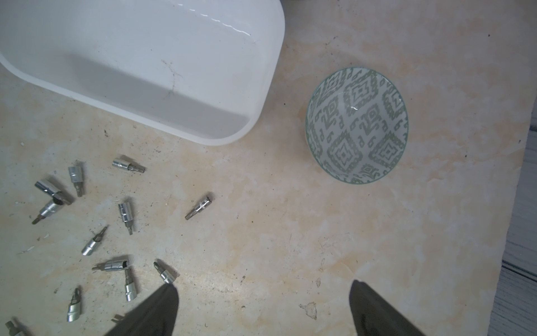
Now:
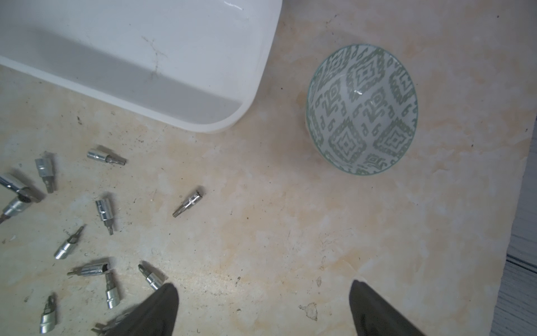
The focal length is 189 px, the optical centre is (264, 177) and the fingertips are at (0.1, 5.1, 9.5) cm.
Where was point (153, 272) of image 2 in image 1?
[166, 269]
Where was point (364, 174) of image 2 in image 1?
[359, 183]
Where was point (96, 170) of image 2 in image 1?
[119, 176]
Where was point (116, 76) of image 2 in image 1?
[138, 94]
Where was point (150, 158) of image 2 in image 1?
[166, 166]
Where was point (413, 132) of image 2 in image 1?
[404, 145]
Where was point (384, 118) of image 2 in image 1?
[378, 131]
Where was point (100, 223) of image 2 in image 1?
[121, 223]
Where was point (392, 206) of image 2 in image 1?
[388, 212]
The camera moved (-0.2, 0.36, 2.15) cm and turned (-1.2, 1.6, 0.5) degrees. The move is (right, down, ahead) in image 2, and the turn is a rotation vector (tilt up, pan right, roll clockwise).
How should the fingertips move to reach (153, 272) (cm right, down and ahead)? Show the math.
In image 1: (166, 269)
Lens distortion: small
Corrected for the turn = (166, 269) rotated by (1.2, -1.6, -0.5) degrees = (161, 266)
Parallax in x = 161 − 153 = 8 px, too small to triangulate
Estimated depth ≈ 21.4 cm
Right of the camera ≈ -12.7 cm
Down from the camera ≈ 10.1 cm
Offset = (right, down, depth) − fingertips = (-12.7, 10.1, 21.4) − (0.1, 5.1, 9.5) = (-12.8, 5.0, 11.9) cm
Is that point where the fingertips would close? no
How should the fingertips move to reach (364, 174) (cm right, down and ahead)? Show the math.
In image 1: (359, 183)
Lens distortion: small
Corrected for the turn = (359, 183) rotated by (1.2, -1.6, -0.5) degrees = (352, 178)
Parallax in x = 352 − 364 = -12 px
Pixels from centre = 352 − 264 = 88 px
Depth = (focal length × move right − pixels from centre × move ahead) ÷ parallax = (189 × (-0.2) − 88 × 2.15) ÷ (-12) = (-37.8 − 189.2) ÷ (-12) = -227 ÷ (-12) = 18.9 cm
Right of the camera = (x − centre x) × depth ÷ focal length = (364 − 264) × 18.9 ÷ 189 = 10.0 cm
Down from the camera = (y − centre y) × depth ÷ focal length = (174 − 177) × 18.9 ÷ 189 = -0.3 cm
Offset = (right, down, depth) − fingertips = (10.0, -0.3, 18.9) − (0.1, 5.1, 9.5) = (9.9, -5.4, 9.4) cm
Is that point where the fingertips would close? no
